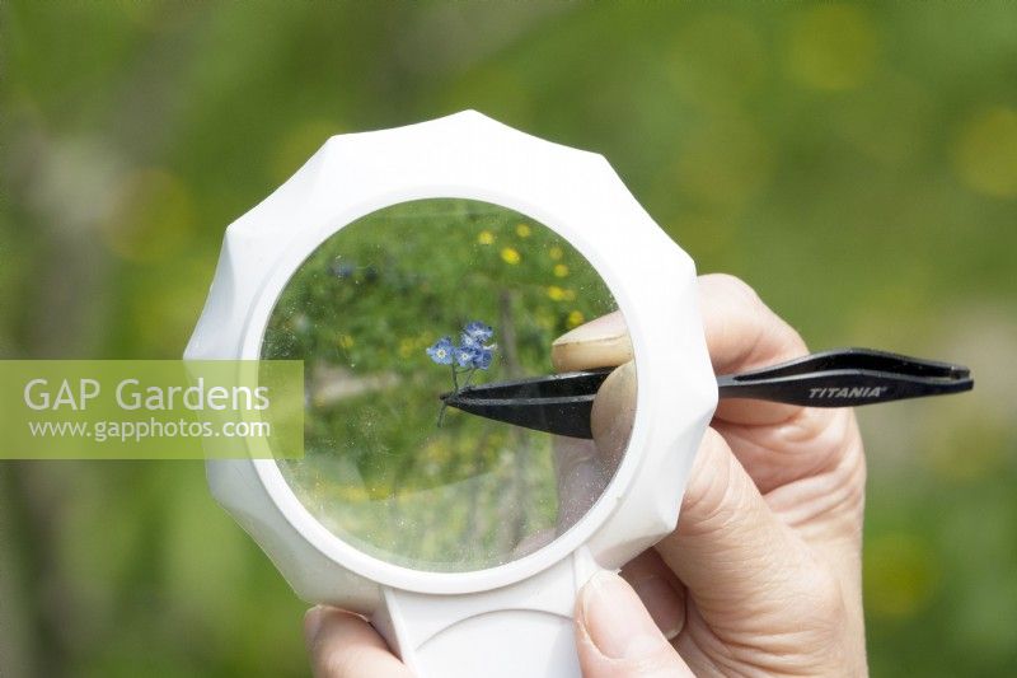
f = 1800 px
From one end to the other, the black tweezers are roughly 93 millimetres.
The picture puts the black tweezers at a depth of 318 millimetres.
